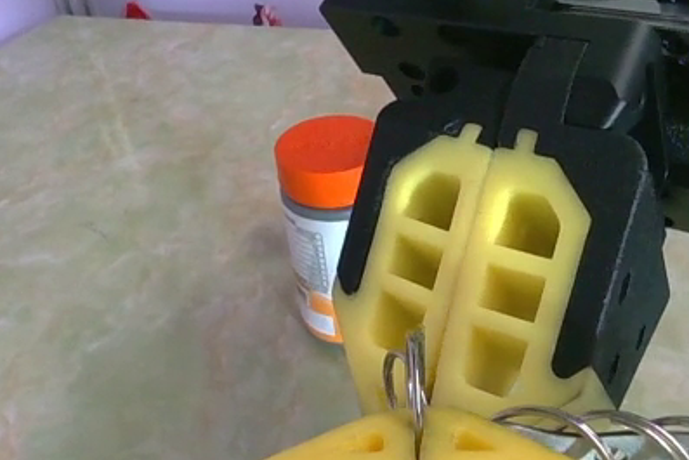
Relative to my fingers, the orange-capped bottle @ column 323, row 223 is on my left.
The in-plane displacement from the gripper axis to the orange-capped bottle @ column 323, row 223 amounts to 4.3 centimeters to the left and 8.8 centimeters down.
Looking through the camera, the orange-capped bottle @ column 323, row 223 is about 30.1 centimeters away.
